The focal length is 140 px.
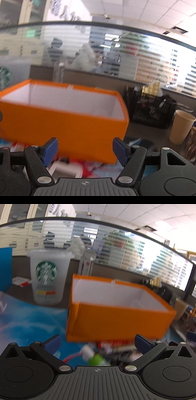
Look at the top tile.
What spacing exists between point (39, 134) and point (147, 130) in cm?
34.8

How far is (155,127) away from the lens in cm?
47.1

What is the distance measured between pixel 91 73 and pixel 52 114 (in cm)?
37.1

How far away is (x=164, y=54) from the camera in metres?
0.50

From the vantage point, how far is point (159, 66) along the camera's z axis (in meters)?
0.52

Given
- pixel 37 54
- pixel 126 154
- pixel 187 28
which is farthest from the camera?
pixel 187 28

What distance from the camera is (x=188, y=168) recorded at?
0.183ft

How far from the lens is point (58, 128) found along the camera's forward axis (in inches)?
9.27

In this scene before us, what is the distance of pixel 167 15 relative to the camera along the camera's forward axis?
306.3 centimetres

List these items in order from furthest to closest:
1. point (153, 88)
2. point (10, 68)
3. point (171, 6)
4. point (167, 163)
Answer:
point (171, 6) > point (153, 88) > point (10, 68) > point (167, 163)

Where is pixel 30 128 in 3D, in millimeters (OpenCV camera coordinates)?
(-130, 57, 237)

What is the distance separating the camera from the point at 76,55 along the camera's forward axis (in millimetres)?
570

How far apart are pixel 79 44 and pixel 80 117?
1.380ft

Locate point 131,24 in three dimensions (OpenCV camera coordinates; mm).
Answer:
(1299, -2708, 4481)

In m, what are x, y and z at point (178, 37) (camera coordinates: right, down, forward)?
(3.187, -2.359, 4.307)

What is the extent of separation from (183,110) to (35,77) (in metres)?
0.68

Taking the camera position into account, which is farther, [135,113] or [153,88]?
[153,88]

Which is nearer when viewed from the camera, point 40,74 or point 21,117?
point 21,117

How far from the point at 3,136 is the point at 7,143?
0.02m

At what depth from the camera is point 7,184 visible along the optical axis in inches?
1.60

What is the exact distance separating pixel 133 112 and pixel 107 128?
0.887 feet

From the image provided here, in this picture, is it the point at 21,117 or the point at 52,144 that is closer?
the point at 52,144

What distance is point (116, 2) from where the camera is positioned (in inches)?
122.70
